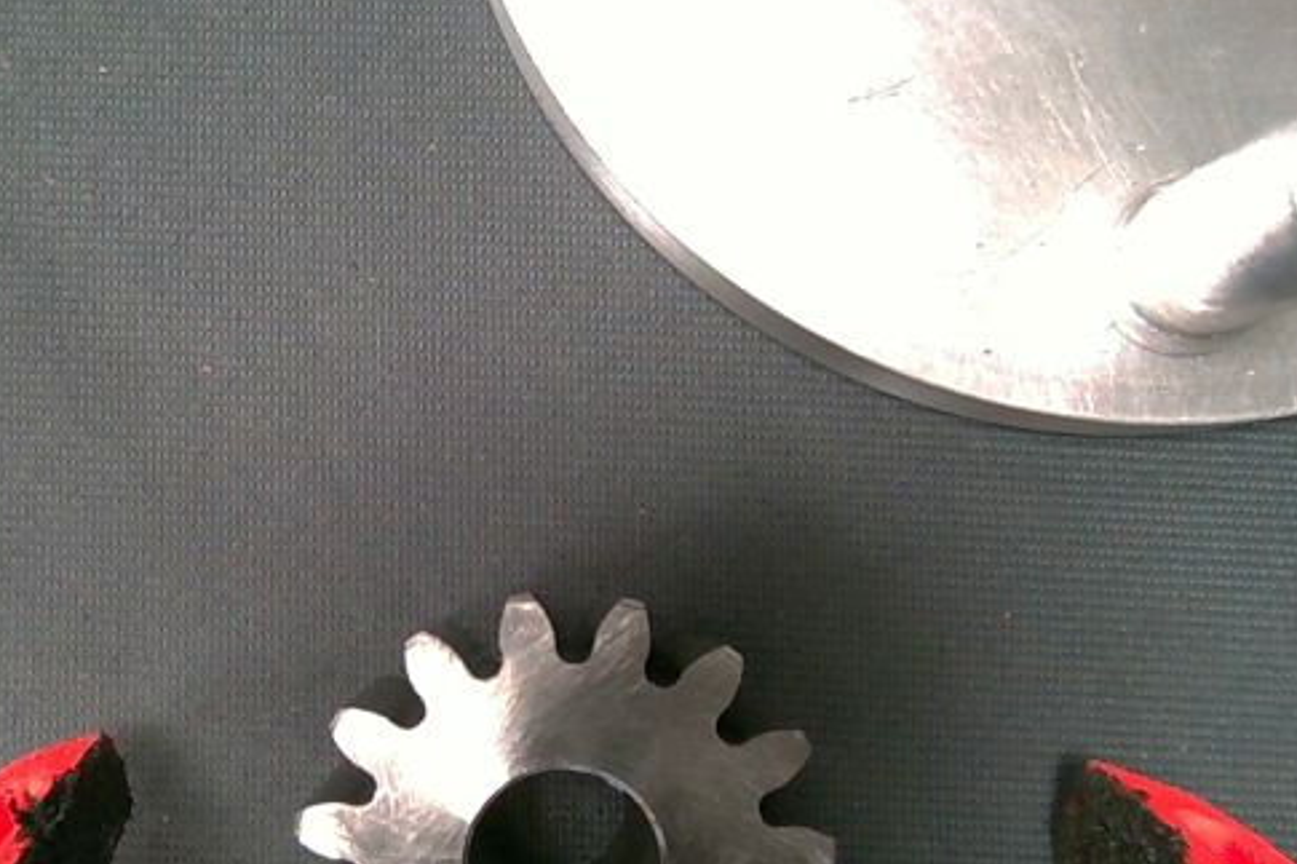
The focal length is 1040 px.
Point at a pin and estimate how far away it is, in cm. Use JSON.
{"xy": [1231, 255], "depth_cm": 8.2}
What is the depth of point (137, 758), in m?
0.103
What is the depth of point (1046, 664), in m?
0.101
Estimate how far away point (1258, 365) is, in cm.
9.5
